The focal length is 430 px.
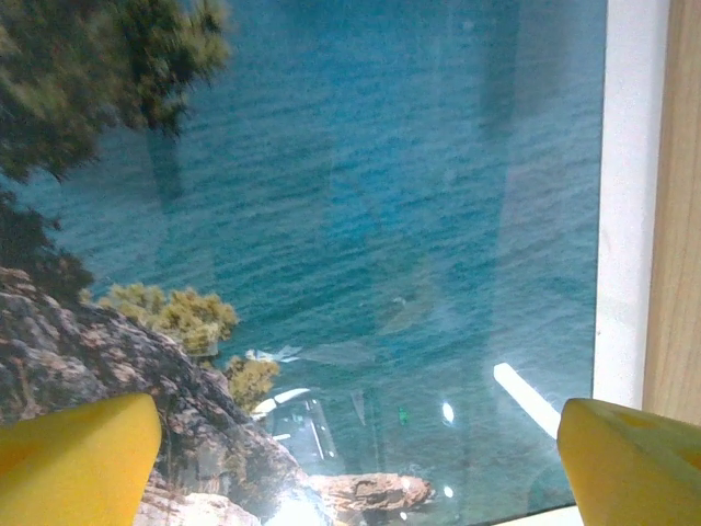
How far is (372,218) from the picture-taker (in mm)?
148

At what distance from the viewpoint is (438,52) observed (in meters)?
0.14

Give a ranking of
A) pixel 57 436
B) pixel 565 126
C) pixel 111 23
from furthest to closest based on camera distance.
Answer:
pixel 565 126
pixel 111 23
pixel 57 436

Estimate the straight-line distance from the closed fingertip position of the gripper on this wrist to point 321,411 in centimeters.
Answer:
7.9

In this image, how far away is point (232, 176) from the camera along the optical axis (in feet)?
0.44

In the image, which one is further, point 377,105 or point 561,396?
point 561,396

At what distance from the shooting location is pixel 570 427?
8.8 centimetres

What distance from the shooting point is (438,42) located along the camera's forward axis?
134 millimetres

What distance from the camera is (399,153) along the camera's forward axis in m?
0.14

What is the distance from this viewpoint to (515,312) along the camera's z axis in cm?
17.0

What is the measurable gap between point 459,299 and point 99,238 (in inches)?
4.98

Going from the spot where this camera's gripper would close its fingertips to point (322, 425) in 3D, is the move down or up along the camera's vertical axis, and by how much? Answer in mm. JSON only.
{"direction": "down", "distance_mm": 31}

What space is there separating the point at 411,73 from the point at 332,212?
5.1 cm

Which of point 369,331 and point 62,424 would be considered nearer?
point 62,424

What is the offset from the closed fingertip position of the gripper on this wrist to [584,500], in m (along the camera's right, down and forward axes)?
(0.045, 0.013, -0.010)

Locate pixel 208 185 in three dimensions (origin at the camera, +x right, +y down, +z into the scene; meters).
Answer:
(-0.045, -0.024, 0.135)

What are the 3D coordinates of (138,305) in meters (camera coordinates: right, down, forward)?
(-0.071, 0.014, 0.141)

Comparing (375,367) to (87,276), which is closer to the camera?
(87,276)

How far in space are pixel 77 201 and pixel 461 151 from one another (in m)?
0.12

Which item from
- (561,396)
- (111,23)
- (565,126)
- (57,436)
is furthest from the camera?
(561,396)

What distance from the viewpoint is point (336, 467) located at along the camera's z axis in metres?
0.18

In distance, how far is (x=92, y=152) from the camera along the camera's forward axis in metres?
0.13

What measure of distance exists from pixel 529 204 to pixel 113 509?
151 millimetres

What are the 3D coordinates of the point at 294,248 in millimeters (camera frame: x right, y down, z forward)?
(-19, -5, 146)

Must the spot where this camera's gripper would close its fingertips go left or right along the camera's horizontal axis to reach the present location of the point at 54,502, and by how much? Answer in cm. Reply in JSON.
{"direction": "left", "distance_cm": 4.6}

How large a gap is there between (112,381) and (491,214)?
0.480 ft

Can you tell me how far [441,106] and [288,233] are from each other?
0.07m
